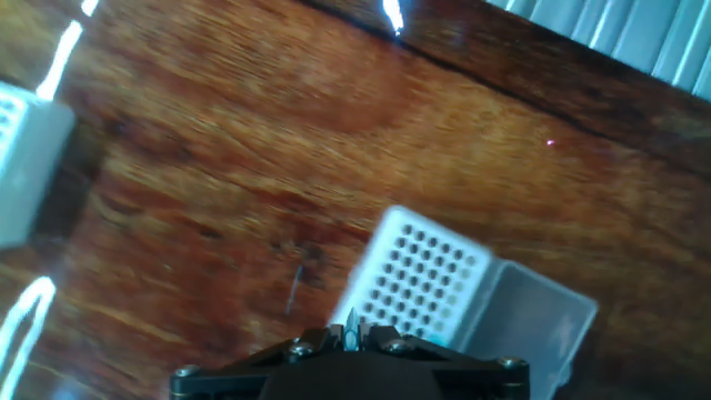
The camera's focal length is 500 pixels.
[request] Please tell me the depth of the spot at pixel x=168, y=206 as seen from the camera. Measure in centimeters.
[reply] 41.6 centimeters
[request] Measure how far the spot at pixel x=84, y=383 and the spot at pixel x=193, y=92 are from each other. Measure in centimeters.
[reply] 25.4 centimeters
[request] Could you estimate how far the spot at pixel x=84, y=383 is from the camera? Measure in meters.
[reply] 0.412 meters
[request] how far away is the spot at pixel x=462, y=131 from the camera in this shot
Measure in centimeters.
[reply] 42.6 centimeters
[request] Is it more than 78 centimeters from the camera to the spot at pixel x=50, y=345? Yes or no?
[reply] no
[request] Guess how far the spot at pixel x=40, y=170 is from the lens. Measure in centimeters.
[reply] 39.6 centimeters
